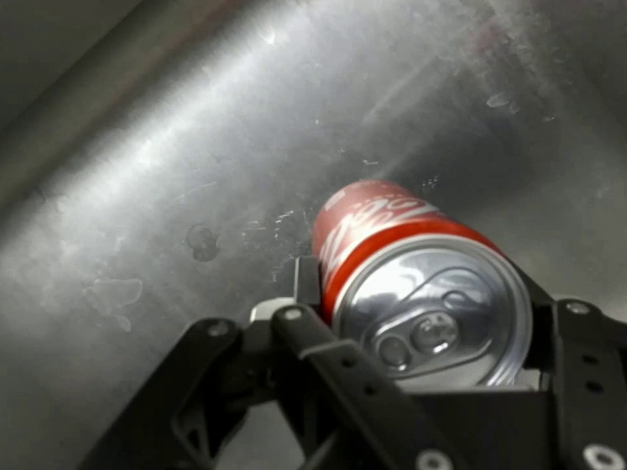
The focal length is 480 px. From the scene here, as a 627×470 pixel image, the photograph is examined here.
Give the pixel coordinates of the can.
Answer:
[376, 225]

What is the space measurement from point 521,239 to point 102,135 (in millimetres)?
262

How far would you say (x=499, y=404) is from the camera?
0.090 metres

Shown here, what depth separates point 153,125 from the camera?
0.902 ft

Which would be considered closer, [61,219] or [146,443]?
[146,443]

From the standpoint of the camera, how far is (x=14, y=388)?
0.910 ft

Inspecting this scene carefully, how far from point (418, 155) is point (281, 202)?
8.8 cm

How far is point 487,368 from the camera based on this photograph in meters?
0.137

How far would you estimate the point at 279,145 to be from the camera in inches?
11.08

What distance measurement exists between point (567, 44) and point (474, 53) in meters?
0.048

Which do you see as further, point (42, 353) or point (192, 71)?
point (42, 353)

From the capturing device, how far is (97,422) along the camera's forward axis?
1.012 feet

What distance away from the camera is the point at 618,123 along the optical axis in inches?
10.47

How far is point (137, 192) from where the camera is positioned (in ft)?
0.933

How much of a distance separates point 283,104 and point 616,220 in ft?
0.715

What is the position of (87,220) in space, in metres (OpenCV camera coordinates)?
(-0.136, -0.008, 0.287)

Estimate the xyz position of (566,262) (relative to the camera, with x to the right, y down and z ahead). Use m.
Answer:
(0.163, 0.017, 0.307)

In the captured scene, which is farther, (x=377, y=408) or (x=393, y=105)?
(x=393, y=105)
